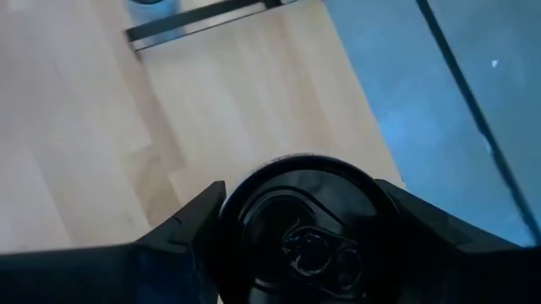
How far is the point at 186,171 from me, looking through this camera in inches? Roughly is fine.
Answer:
15 inches
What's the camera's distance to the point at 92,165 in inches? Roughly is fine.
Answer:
14 inches
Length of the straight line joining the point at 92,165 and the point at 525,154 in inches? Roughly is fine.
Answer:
78 inches
